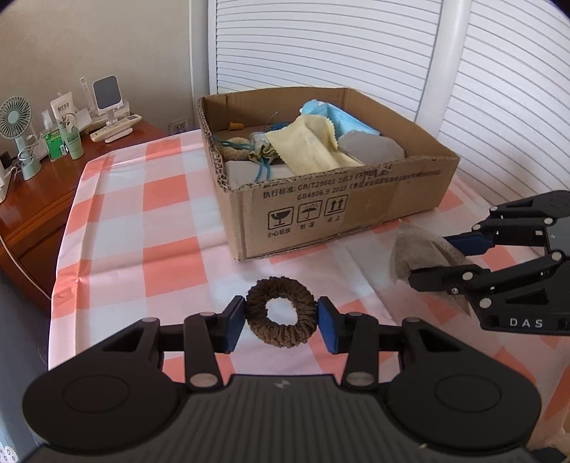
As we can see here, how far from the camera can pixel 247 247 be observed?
0.21 metres

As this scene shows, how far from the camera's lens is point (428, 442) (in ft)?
0.12

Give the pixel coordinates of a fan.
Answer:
(15, 120)

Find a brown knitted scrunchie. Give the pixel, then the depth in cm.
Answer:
[281,337], 13.7 cm

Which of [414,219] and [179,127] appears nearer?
[414,219]

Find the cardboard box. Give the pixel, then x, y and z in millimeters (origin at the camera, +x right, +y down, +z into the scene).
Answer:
[320, 199], at (31, -31, 201)

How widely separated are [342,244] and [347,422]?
20.6cm

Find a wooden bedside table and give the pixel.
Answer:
(36, 199)

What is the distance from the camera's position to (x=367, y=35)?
41.2cm

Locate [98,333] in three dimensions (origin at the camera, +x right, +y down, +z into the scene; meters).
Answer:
(-0.146, 0.075, 0.165)

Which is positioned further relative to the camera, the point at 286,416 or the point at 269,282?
the point at 269,282

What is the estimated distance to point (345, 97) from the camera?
40.0cm

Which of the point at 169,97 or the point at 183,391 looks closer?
the point at 183,391

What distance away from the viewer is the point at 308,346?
180mm

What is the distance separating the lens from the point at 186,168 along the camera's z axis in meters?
0.32

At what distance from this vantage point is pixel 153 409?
0.05 meters

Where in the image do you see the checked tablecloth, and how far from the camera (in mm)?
(167, 270), 215 mm

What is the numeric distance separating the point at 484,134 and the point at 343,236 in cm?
36.0

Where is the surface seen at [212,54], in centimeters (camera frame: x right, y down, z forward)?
(-24.5, -65.9, 75.2)

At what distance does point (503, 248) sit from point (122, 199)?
1.560ft

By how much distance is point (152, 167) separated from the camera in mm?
322

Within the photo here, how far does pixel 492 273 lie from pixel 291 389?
0.14 metres
